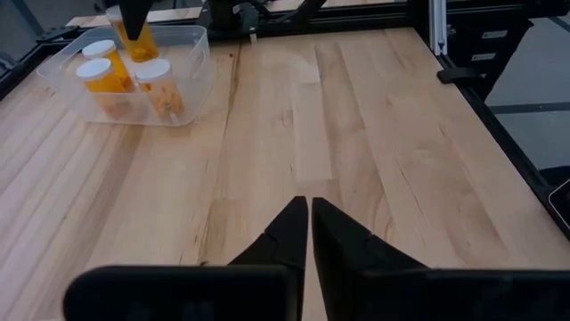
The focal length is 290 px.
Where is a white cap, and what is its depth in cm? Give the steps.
Position in the image: (95, 68)
Opposite edges: (76, 74), (111, 65)
Size in pixels = sqrt((111 - 76)^2 + (74 - 65)^2) = 36 px
Real size ≈ 4.6 cm
Depth = focal length * real size / size in pixels = 290 * 4.6 / 36 = 37.1 cm
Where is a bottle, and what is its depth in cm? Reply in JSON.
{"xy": [101, 49], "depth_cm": 42.5}
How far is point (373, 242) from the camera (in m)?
0.070
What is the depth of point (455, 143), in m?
0.357
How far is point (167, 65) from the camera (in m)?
0.377
